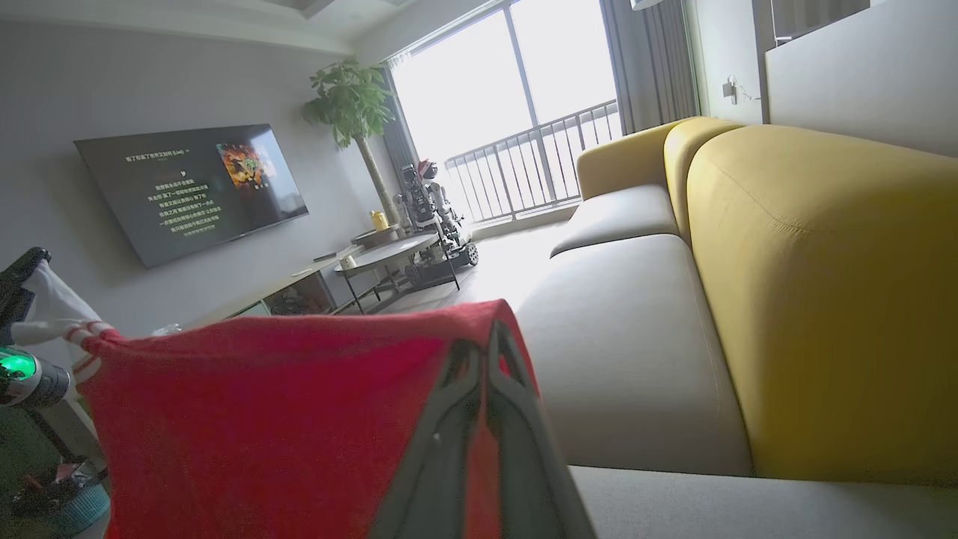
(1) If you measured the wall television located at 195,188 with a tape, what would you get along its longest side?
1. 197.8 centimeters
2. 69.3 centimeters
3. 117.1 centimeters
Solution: 3
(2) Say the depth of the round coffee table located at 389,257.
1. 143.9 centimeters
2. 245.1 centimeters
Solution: 2
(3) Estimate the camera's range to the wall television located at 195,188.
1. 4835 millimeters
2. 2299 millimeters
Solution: 2
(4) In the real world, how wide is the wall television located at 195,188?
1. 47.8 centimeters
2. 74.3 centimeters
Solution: 2
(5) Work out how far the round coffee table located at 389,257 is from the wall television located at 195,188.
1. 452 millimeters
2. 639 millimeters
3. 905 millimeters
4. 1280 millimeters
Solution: 4
